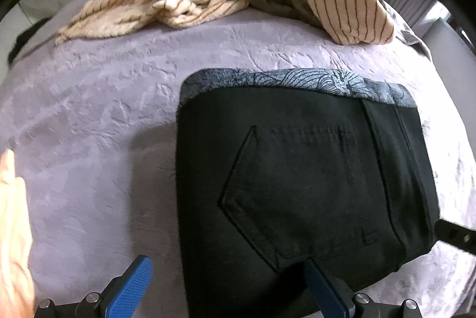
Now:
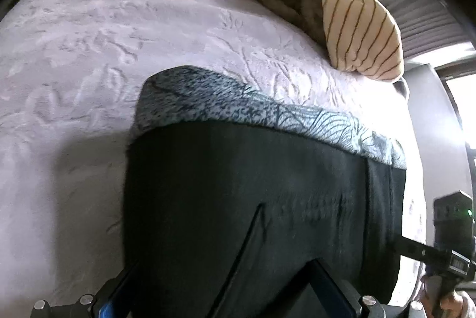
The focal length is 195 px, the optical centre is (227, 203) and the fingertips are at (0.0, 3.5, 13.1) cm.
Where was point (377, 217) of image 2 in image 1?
[389, 148]
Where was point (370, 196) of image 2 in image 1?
[374, 129]
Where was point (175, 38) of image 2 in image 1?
[196, 57]
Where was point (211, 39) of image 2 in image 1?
[223, 50]
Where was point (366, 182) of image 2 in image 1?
[365, 118]
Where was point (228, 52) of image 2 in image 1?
[238, 56]
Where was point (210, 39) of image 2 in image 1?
[222, 50]
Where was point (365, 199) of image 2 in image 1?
[369, 132]
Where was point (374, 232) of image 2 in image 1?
[390, 163]
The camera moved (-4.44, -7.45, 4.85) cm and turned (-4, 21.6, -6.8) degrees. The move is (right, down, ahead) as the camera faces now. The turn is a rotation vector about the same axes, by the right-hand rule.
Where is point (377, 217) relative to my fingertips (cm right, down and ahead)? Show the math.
Match in image 1: (389, 148)
Lens distortion: too large to triangulate
Depth by eye ≈ 16.4 cm
Right of the camera ≈ 16.2 cm
Down from the camera ≈ 1.5 cm
Offset = (right, down, depth) - fingertips = (16.2, 1.5, 16.4) - (0.0, 3.5, 13.1) = (16.2, -2.0, 3.3) cm
Would closing now pinch that exact spot? no
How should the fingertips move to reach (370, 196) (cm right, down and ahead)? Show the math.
Match in image 1: (374, 129)
Lens distortion: too large to triangulate
Depth by eye ≈ 16.2 cm
Right of the camera ≈ 14.9 cm
Down from the camera ≈ -0.7 cm
Offset = (right, down, depth) - fingertips = (14.9, -0.7, 16.2) - (0.0, 3.5, 13.1) = (14.9, -4.2, 3.1) cm
Would closing now pinch that exact spot? no
